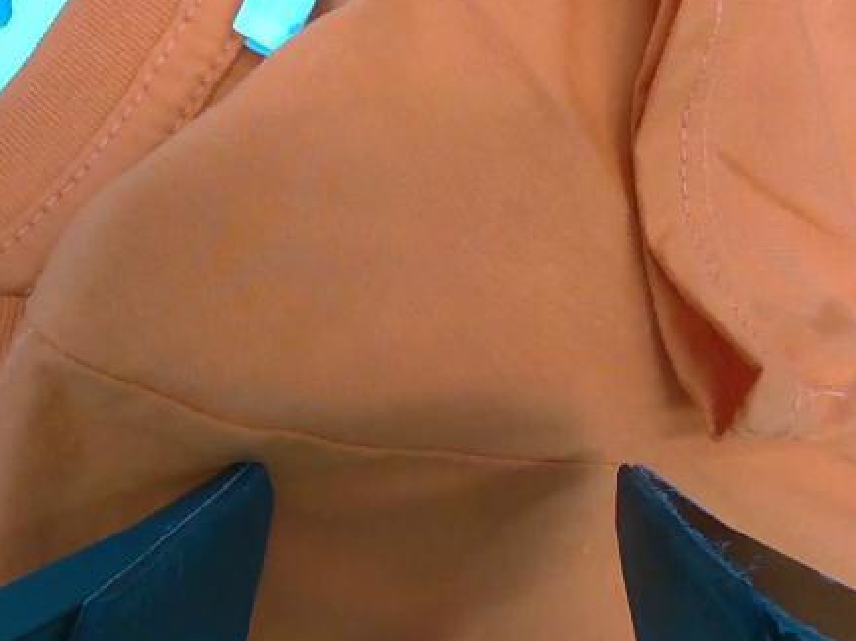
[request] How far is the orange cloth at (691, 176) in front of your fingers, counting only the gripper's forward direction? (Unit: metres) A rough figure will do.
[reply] 0.05 metres or so.
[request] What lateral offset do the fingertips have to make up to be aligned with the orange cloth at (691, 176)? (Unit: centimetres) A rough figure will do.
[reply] It comes to 5 centimetres right.
